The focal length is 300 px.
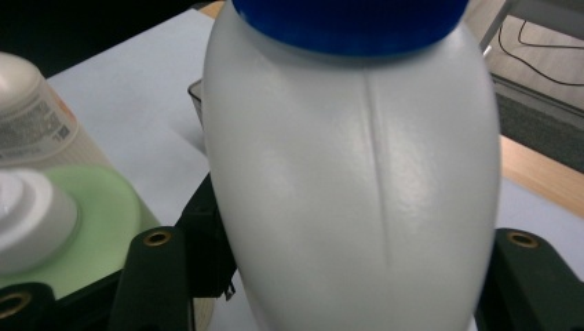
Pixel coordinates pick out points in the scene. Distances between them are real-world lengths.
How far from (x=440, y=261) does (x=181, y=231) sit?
59 mm

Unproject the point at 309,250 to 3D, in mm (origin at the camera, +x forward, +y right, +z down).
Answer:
(61, 4, 17)

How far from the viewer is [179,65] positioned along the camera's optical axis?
0.48 metres

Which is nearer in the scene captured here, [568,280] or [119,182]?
[568,280]

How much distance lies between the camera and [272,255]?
0.209 ft

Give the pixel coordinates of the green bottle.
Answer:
(83, 207)

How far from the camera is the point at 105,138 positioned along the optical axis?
1.288ft

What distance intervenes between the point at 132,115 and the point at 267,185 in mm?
420

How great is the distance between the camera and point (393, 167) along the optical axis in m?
0.06

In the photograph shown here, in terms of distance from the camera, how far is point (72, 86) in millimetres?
446

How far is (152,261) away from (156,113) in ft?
1.32

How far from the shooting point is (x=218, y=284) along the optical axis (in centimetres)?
7.8

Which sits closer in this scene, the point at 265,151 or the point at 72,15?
the point at 265,151

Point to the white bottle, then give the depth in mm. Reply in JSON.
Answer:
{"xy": [354, 179], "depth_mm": 62}

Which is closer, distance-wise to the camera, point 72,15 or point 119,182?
point 119,182

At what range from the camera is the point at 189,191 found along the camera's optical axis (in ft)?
1.15

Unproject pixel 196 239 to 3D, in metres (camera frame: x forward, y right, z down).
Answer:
(0.077, -0.025, 0.019)

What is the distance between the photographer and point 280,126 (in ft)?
0.22

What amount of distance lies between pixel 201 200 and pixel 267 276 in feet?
0.10
